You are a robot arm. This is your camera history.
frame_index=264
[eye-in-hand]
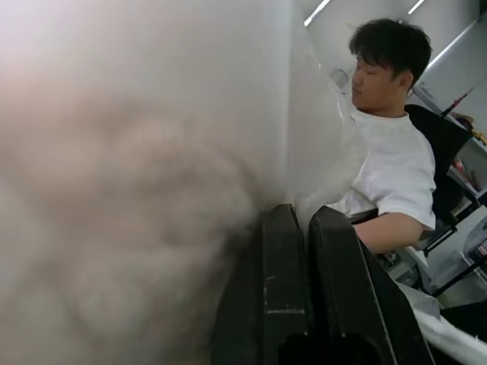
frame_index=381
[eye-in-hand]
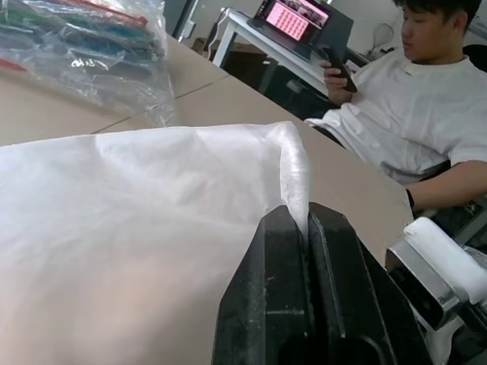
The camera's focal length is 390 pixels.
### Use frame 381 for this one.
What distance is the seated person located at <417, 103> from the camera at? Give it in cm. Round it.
105 cm.

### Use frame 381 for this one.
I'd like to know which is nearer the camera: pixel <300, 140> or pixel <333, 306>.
Pixel <333, 306>.

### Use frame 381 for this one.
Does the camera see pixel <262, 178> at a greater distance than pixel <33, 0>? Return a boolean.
False

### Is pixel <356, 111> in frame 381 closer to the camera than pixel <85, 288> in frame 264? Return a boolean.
False

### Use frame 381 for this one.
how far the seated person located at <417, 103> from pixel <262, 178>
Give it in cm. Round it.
108 cm.

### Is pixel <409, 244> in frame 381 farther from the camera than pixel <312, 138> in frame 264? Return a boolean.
True

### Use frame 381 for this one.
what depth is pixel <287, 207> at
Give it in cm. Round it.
9 cm.

